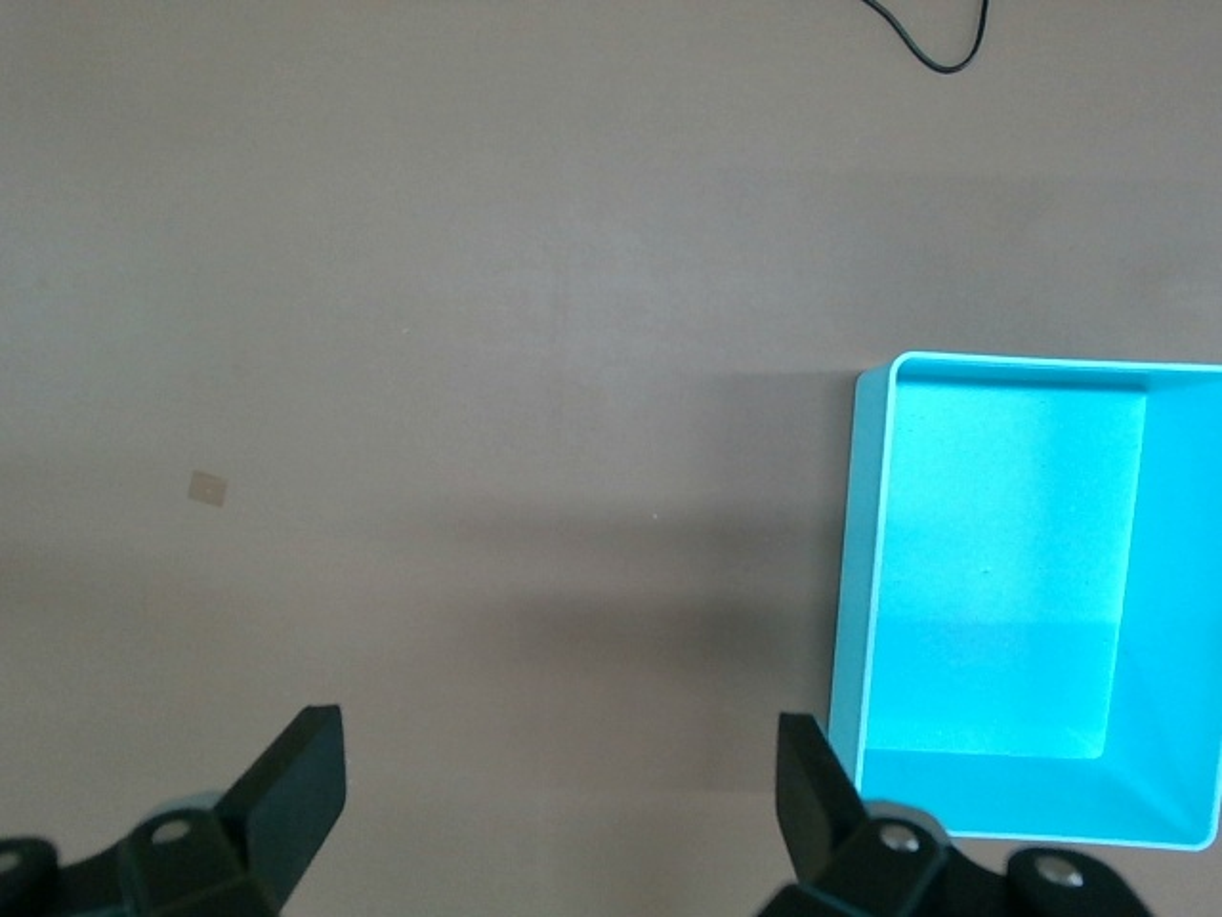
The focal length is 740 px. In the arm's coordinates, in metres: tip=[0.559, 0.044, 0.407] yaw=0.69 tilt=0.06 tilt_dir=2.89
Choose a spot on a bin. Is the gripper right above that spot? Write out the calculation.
Bin: pixel (850, 574)
Going straight down, the gripper lands at: (615, 501)
Error right in the picture ~ 0.174 m
Error up in the picture ~ -0.052 m
Picture right, in the arm's axes = (cos(yaw), sin(yaw)) = (cos(0.69), sin(0.69)) = (0.771, 0.637)
Picture up, in the arm's axes = (-sin(yaw), cos(yaw)) = (-0.637, 0.771)
Move = error right * picture right + error up * picture up = 0.174 * (0.771, 0.637) + (-0.052) * (-0.637, 0.771) = (0.167, 0.071) m
Goal = tip + move = (0.559, 0.044) + (0.167, 0.071) = (0.726, 0.115) m
Distance to move = sqrt(0.167**2 + 0.071**2) = 0.181 m
Lined up (within 0.02 m)? 0.181 >= 0.02, so no
